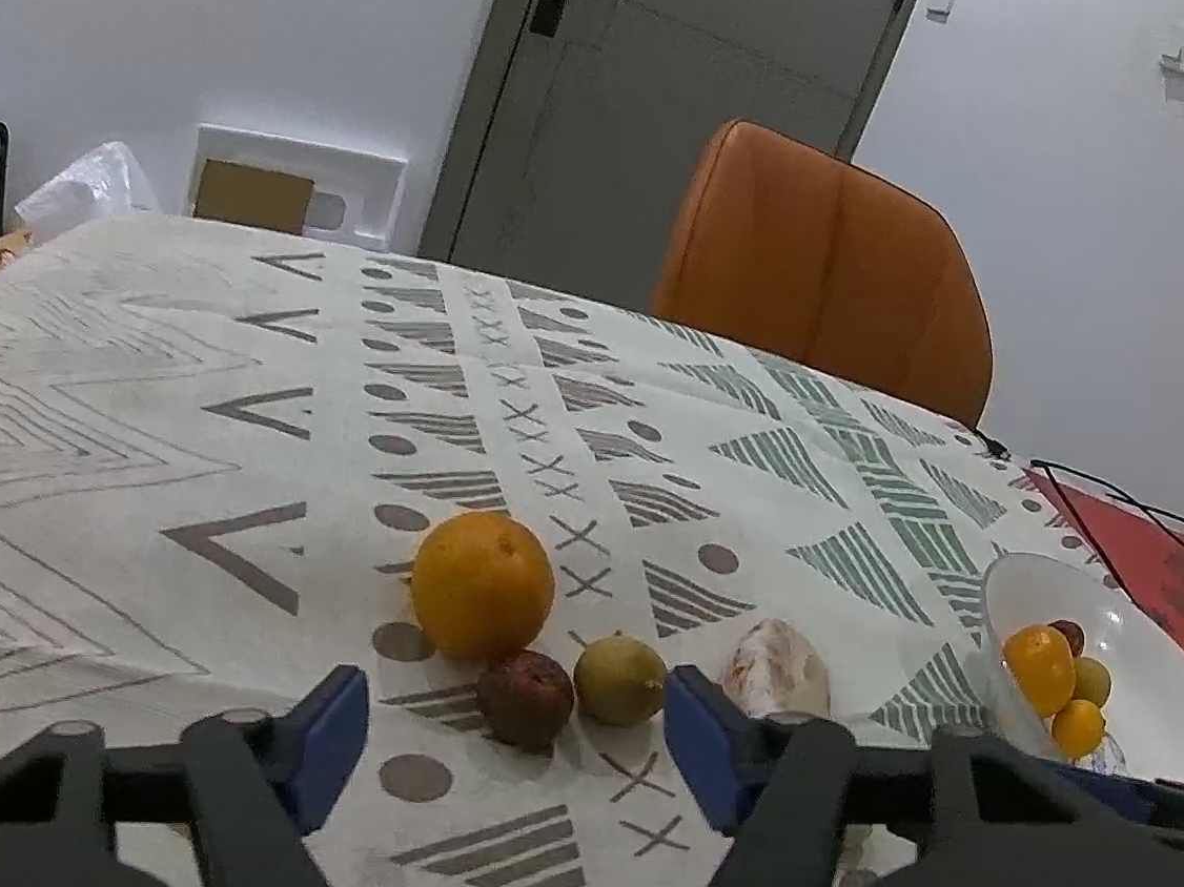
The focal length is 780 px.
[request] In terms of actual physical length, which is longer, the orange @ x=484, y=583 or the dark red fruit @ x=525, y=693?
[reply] The orange.
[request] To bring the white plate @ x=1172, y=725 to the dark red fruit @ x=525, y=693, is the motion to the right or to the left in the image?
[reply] Left.
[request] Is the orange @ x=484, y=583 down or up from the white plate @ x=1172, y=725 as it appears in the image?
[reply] Up.
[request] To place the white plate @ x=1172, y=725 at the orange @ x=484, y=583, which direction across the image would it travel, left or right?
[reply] Left.
